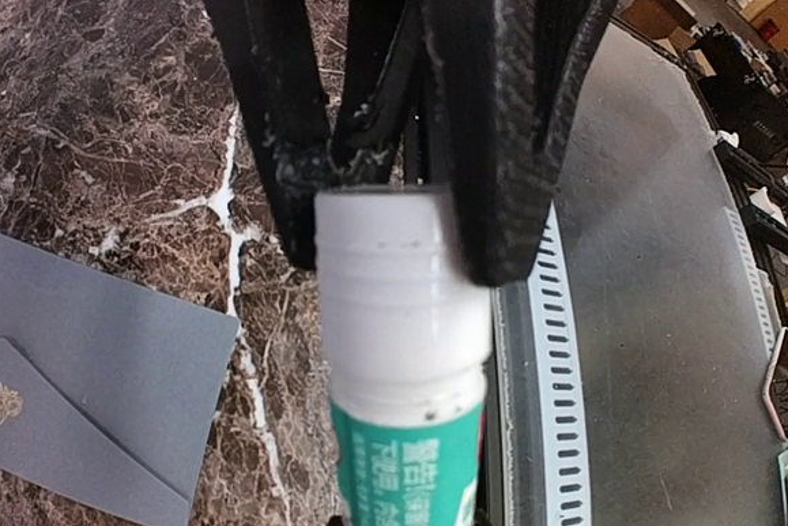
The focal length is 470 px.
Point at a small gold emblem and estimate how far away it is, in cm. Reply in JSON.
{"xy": [4, 405], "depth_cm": 15.9}
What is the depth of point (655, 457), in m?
0.291
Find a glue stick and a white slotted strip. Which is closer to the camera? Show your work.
Glue stick: pixel (403, 315), depth: about 5.3 cm
White slotted strip: pixel (566, 465), depth: about 26.2 cm
Compare the depths: 5.3 < 26.2
Answer: glue stick
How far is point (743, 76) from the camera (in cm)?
233.7
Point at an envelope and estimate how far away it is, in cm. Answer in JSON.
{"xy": [98, 369], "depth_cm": 18.5}
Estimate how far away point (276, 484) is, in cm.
20.1
